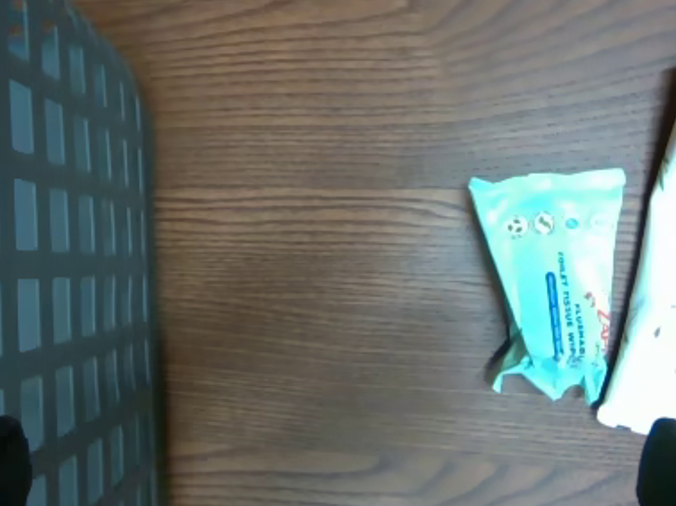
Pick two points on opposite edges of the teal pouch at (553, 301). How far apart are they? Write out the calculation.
True span: about 12.3 cm
Edge pixels: (546, 173), (559, 398)
Span in pixels = sqrt((559 - 546)^2 + (398 - 173)^2) = 225 px
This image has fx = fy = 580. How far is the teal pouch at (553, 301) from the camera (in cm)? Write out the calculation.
Distance = focal length * true span / span in pixels = 580 * 12.3 / 225 = 31.7 cm
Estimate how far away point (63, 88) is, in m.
0.25
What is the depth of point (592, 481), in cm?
33.5
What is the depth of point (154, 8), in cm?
38.4
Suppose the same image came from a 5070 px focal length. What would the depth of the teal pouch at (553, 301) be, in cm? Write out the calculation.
Distance = focal length * true span / span in pixels = 5070 * 12.3 / 225 = 277.2 cm
